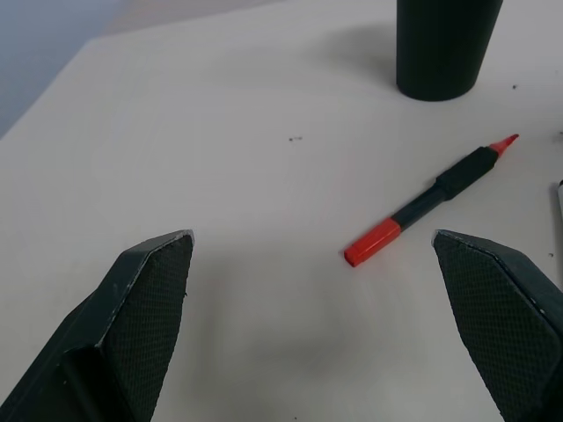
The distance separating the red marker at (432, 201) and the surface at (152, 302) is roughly 17 centimetres.
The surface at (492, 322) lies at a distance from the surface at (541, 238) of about 14 centimetres.
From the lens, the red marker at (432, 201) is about 19 centimetres away.
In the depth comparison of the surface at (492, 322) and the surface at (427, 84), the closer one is the surface at (492, 322).
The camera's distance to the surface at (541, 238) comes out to 18 centimetres.
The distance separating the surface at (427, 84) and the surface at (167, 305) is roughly 24 centimetres.
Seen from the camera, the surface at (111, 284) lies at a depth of 7 centimetres.
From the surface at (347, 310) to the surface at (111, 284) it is 12 centimetres.
